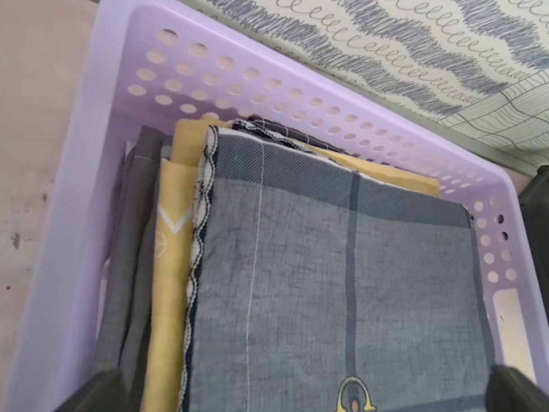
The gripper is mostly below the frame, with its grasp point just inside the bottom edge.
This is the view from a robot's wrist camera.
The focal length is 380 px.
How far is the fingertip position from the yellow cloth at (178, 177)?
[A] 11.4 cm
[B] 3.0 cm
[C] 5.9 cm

[A]

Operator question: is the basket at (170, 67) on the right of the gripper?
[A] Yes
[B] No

[B]

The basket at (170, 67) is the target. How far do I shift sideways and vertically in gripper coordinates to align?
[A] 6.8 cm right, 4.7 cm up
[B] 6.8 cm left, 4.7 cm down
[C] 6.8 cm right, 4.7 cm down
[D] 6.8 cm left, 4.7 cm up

[D]

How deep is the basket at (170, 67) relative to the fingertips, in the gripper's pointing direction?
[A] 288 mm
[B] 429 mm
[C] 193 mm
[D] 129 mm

[D]

